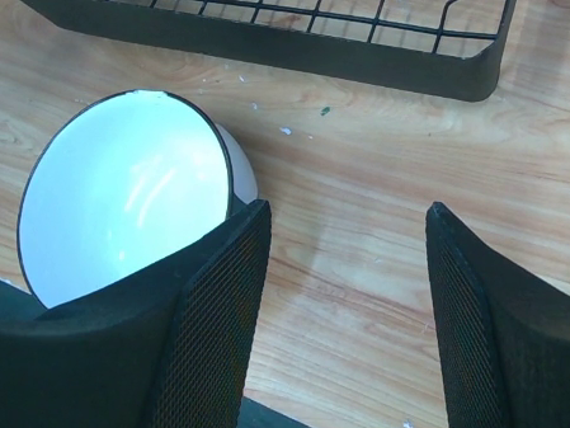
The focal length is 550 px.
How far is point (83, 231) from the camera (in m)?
0.274
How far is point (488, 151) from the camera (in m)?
0.284
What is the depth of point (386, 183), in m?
0.292
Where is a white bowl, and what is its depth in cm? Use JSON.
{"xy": [142, 173], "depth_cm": 30.0}
